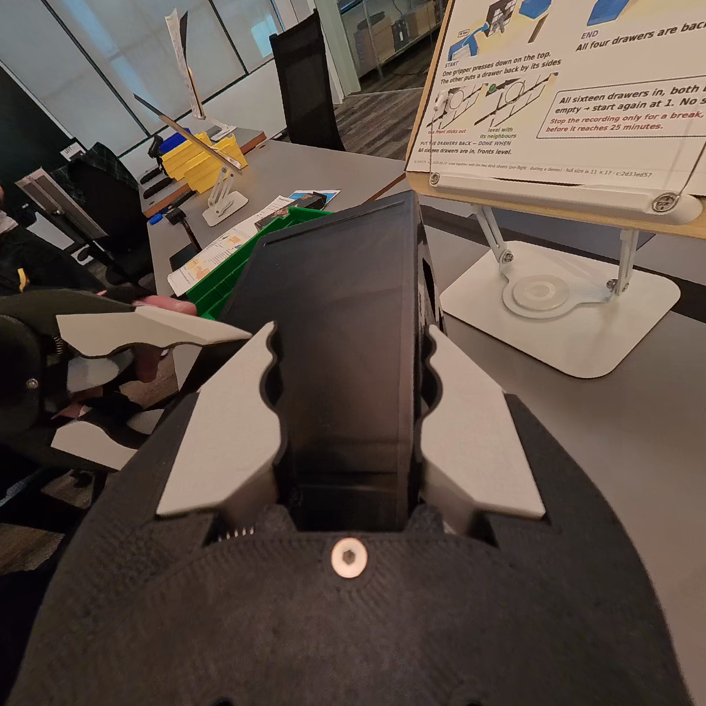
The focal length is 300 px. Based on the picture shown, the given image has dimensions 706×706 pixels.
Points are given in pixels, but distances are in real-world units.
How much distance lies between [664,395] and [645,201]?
18.9 cm

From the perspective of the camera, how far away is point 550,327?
1.165ft

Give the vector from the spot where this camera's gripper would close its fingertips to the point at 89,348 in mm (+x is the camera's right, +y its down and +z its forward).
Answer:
(-154, 12, 19)

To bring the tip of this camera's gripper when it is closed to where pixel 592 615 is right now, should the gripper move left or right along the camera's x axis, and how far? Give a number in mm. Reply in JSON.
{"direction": "right", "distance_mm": 37}

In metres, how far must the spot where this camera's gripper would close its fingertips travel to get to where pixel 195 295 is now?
0.533

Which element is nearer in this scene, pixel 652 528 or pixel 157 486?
pixel 157 486

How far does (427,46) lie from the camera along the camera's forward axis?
13.727 ft

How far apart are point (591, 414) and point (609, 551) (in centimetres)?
30.0

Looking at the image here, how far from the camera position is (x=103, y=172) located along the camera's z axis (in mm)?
1935

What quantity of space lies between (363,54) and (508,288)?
18.030ft

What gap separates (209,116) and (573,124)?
5254 mm

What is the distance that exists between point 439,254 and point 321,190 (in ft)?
1.734

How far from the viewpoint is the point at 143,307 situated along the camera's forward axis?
17.5 cm

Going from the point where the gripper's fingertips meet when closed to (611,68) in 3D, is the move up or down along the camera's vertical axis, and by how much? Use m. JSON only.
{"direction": "up", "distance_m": 0.192}

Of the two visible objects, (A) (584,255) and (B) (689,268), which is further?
(A) (584,255)

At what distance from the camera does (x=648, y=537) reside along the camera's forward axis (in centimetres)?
22.6

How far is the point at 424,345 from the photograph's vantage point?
0.124 metres

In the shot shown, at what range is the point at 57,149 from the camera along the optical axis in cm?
255.5

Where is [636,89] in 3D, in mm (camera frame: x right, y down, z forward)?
(197, -183, 206)

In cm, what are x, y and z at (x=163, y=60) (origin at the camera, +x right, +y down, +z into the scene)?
(-226.7, -350.3, 354.3)

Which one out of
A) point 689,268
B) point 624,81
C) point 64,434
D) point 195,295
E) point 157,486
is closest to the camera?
point 157,486

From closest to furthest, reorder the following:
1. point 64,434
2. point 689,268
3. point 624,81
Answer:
point 64,434
point 624,81
point 689,268

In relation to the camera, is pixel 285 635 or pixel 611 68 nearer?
pixel 285 635

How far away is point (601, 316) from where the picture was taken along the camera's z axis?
1.113ft

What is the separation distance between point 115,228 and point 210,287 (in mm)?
2215

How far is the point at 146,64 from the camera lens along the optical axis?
3.502m

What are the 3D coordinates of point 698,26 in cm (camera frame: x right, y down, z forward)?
(21.4, -20.2, 18.4)
